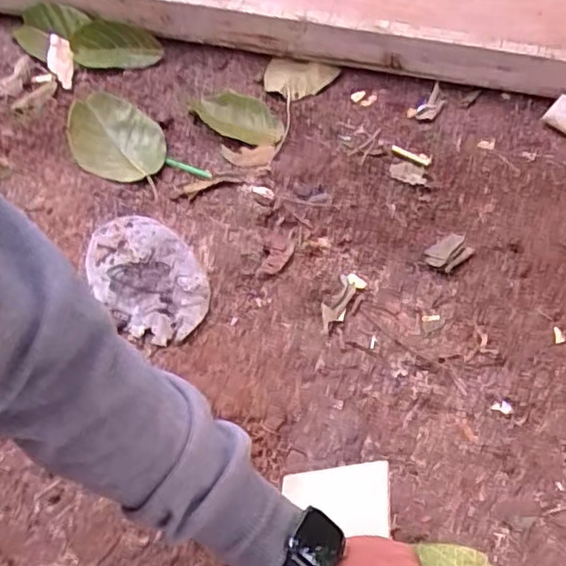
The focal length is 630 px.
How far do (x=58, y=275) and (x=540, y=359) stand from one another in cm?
49.4

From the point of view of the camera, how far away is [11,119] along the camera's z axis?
0.97m

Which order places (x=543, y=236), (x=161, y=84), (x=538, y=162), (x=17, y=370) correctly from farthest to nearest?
1. (x=161, y=84)
2. (x=538, y=162)
3. (x=543, y=236)
4. (x=17, y=370)

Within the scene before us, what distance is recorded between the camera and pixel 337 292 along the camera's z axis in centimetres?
72.5

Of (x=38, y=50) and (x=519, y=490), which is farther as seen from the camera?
(x=38, y=50)

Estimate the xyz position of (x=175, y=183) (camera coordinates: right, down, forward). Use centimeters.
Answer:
(-14.3, -13.3, 87.2)

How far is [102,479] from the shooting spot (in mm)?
400

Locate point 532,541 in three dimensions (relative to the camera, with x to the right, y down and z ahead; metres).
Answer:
(0.217, 0.225, 0.526)

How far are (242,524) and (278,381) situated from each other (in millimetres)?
241

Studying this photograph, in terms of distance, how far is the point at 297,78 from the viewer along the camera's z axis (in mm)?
1070

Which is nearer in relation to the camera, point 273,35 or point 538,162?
point 538,162

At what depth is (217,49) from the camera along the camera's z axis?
3.654ft

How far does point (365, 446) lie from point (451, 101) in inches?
24.97

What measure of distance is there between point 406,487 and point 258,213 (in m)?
0.41

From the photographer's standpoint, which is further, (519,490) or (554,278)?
(554,278)

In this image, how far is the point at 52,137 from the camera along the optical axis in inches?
37.22

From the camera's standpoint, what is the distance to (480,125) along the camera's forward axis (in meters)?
0.96

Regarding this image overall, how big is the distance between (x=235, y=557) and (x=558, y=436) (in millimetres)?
346

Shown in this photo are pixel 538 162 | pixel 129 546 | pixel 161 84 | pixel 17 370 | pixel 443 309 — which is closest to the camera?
pixel 17 370

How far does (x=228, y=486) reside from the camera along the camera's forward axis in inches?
16.37

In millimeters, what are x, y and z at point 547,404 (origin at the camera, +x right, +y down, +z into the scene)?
(265, 122, 613)

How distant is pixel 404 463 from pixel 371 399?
2.91 inches

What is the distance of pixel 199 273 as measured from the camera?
0.75 meters
